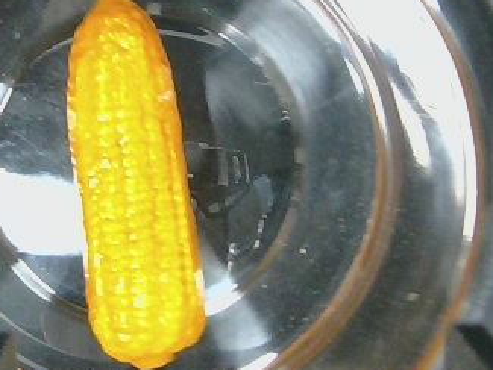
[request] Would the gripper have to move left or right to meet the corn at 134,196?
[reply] left
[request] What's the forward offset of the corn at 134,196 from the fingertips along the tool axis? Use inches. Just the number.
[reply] 4.0
